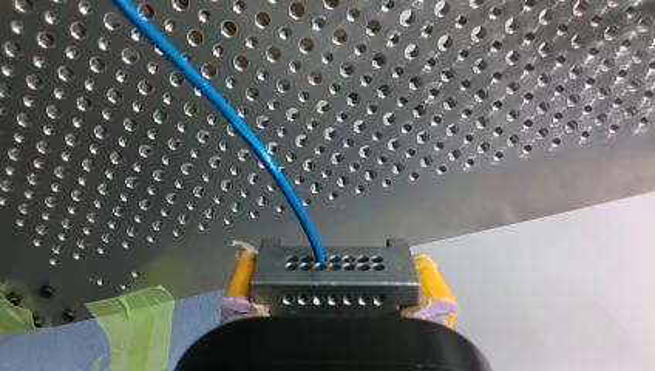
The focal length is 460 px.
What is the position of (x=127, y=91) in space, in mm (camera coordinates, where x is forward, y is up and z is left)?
(283, 64, 122)

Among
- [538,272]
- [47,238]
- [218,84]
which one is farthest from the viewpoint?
[538,272]

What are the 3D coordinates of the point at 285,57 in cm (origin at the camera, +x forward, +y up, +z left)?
(27.7, 8.4, 2.6)

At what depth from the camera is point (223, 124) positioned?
0.300m

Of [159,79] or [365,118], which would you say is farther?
[365,118]

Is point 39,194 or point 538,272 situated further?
point 538,272

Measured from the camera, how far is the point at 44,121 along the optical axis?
11.43 inches

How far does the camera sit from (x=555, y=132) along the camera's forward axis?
12.60 inches

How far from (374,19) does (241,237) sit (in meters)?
0.186

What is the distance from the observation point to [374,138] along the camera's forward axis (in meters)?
0.315

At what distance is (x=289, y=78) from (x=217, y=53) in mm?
45

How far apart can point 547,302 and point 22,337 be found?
488mm

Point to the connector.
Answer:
(332, 268)

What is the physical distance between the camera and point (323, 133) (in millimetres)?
309

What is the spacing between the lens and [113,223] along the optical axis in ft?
1.130

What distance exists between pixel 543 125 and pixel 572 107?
2.1 centimetres

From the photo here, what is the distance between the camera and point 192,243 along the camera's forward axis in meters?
0.358

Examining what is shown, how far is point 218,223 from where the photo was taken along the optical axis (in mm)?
348
